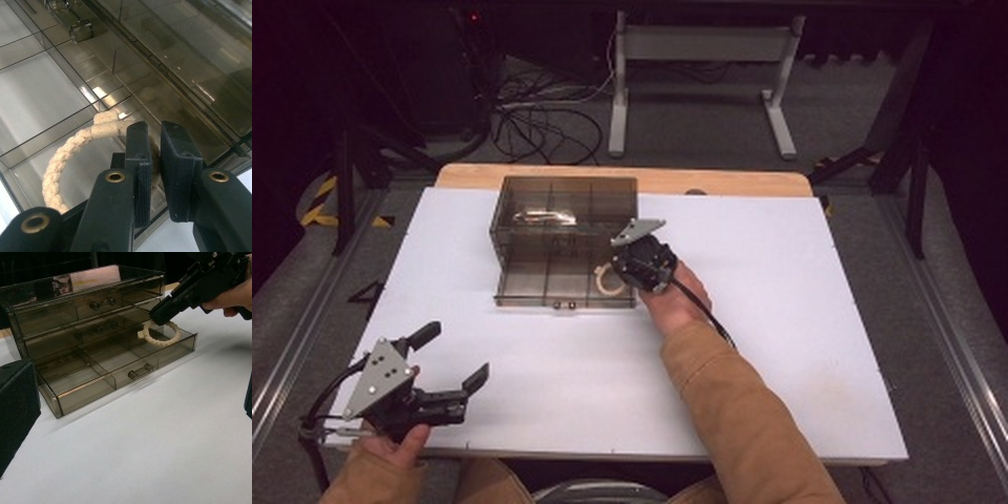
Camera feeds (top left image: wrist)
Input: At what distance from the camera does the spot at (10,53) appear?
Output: Looks like 17.4 cm.
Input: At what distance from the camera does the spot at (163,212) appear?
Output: Looks like 12.6 cm.
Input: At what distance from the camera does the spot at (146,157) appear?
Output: Looks like 7.1 cm.
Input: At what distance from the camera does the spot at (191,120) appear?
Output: Looks like 8.2 cm.
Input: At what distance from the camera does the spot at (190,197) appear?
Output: Looks like 7.5 cm.
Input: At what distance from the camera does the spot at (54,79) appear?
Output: Looks like 16.7 cm.
